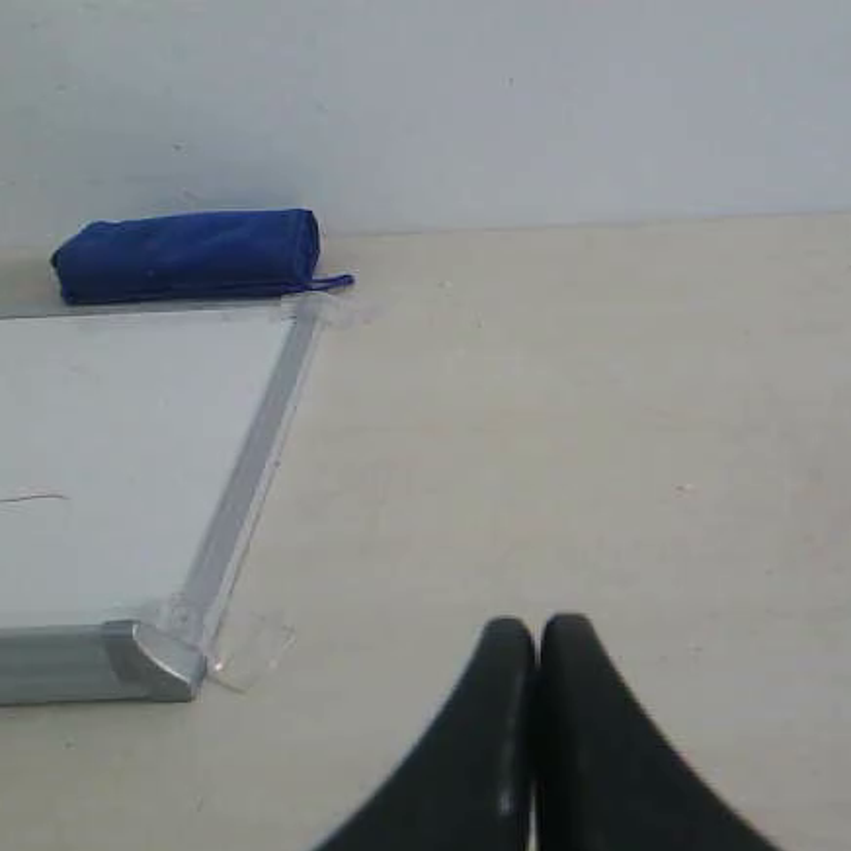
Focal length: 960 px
Compute the real length of the cloth at pixel (188, 256).
a) 8.1cm b) 15.5cm c) 4.2cm
Answer:
b
